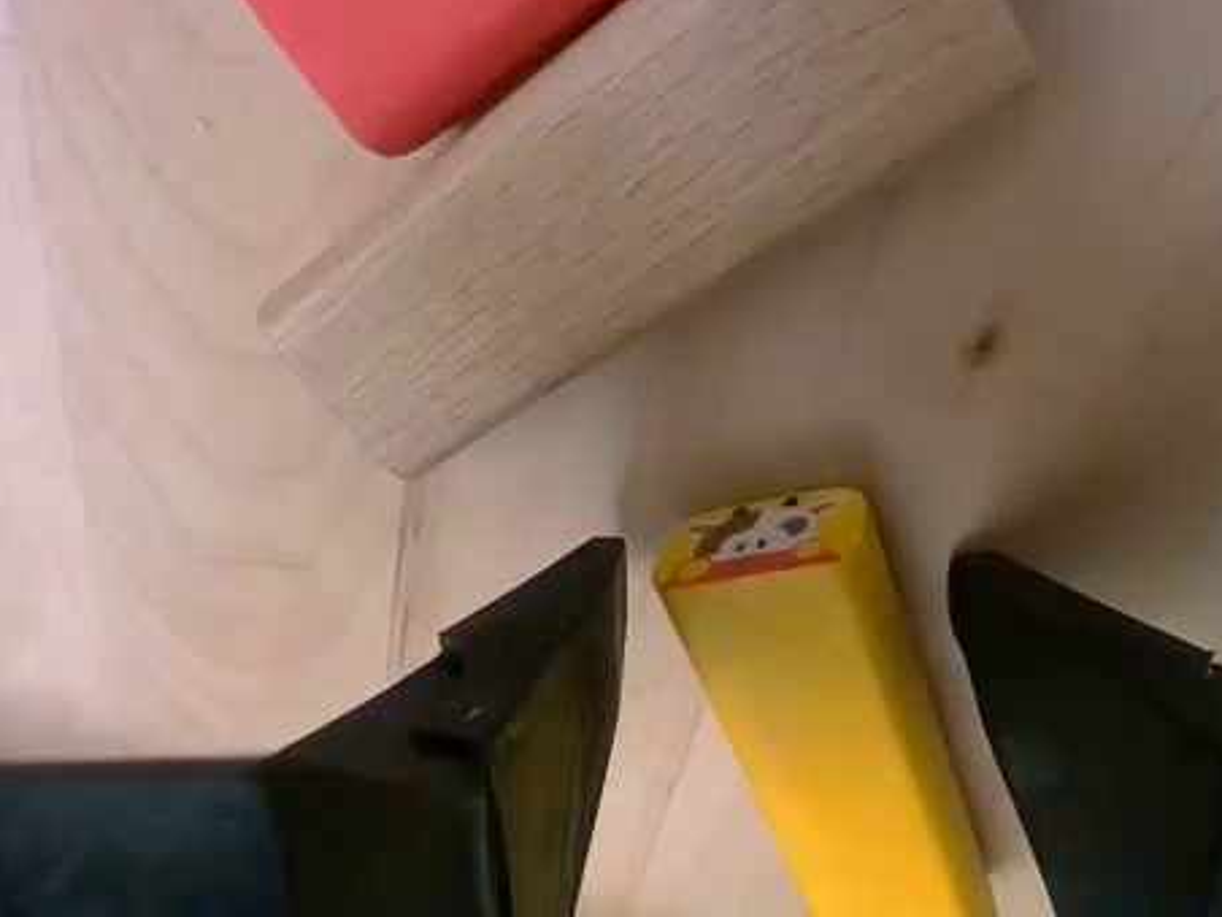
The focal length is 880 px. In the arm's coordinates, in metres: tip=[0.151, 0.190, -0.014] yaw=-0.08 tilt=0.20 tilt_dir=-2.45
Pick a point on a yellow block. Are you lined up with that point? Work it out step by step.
Yellow block: at (812, 688)
Where the gripper would land: (821, 591)
Gap right in the image ~ 0.000 m
Gap up in the image ~ -0.001 m
Image right, in the arm's axes = (cos(yaw), sin(yaw)) = (cos(-0.08), sin(-0.08)) = (0.997, -0.080)
Image up, in the arm's axes = (-sin(yaw), cos(yaw)) = (0.080, 0.997)
Move = gap right * image right + gap up * image up = 0.000 * (0.997, -0.080) + (-0.001) * (0.080, 0.997) = (0.000, -0.001) m
Target = tip + move = (0.151, 0.190) + (0.000, -0.001) = (0.151, 0.189) m
Length of the move = sqrt(0.000**2 + (-0.001)**2) = 0.001 m
Lined up (within 0.02 m)? 0.001 < 0.02, so yes
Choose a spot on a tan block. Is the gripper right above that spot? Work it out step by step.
Tan block: at (652, 187)
Where the gripper would land: (821, 591)
Gap right in the image ~ -0.015 m
Gap up in the image ~ 0.053 m
Image right, in the arm's axes = (cos(yaw), sin(yaw)) = (cos(-0.08), sin(-0.08)) = (0.997, -0.080)
Image up, in the arm's axes = (-sin(yaw), cos(yaw)) = (0.080, 0.997)
Move = gap right * image right + gap up * image up = -0.015 * (0.997, -0.080) + 0.053 * (0.080, 0.997) = (-0.011, 0.054) m
Target = tip + move = (0.151, 0.190) + (-0.011, 0.054) = (0.140, 0.244) m
Length of the move = sqrt((-0.011)**2 + 0.054**2) = 0.055 m
Lined up (within 0.02 m)? 0.055 >= 0.02, so no
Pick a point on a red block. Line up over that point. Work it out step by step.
Red block: at (423, 22)
Where the gripper would land: (821, 591)
Gap right in the image ~ -0.031 m
Gap up in the image ~ 0.065 m
Image right, in the arm's axes = (cos(yaw), sin(yaw)) = (cos(-0.08), sin(-0.08)) = (0.997, -0.080)
Image up, in the arm's axes = (-sin(yaw), cos(yaw)) = (0.080, 0.997)
Move = gap right * image right + gap up * image up = -0.031 * (0.997, -0.080) + 0.065 * (0.080, 0.997) = (-0.026, 0.067) m
Target = tip + move = (0.151, 0.190) + (-0.026, 0.067) = (0.125, 0.257) m
Length of the move = sqrt((-0.026)**2 + 0.067**2) = 0.072 m
Lined up before the move (within 0.02 m)? 0.072 >= 0.02, so no
